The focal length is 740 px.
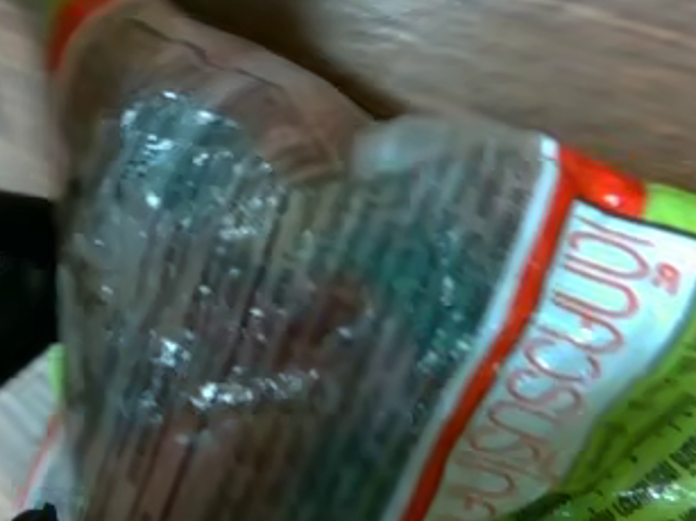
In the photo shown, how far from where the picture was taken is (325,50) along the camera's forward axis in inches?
4.06

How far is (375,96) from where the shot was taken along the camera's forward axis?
0.331 feet

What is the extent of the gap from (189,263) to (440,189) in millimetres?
32

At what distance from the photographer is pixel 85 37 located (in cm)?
10.6

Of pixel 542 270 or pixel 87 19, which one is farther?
pixel 87 19

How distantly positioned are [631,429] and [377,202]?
0.119 feet

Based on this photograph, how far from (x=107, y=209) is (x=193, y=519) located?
42 millimetres

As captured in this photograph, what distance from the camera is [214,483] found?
0.284ft

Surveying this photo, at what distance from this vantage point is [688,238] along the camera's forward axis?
0.078 metres

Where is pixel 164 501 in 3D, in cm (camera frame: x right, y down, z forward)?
(-2.3, 3.0, 8.8)

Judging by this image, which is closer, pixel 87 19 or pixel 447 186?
pixel 447 186

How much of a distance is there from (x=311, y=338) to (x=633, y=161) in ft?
0.136

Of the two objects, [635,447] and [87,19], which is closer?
[635,447]

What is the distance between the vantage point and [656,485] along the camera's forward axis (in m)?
0.080

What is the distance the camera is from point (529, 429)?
8.1cm

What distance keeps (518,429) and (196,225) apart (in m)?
0.045

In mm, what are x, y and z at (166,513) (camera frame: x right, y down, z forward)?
(-22, 31, 87)

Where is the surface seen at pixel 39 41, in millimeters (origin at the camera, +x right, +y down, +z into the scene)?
(-57, -41, 131)

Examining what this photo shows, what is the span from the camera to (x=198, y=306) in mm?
90

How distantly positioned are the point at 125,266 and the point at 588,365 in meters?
0.057

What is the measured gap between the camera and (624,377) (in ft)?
0.260
